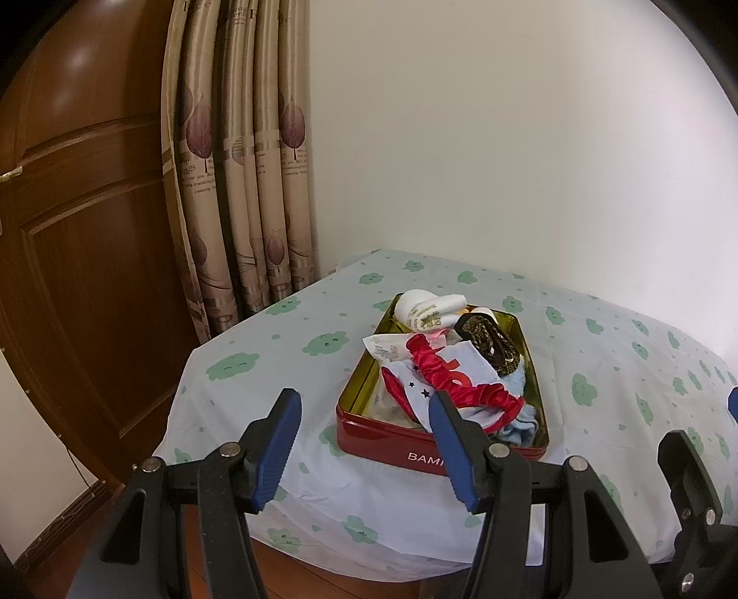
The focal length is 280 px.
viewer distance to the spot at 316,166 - 75.9 cm
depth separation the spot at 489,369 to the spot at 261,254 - 52.7 cm
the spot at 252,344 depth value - 36.1 cm
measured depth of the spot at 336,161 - 71.9 cm
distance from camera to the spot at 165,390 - 70.9 cm
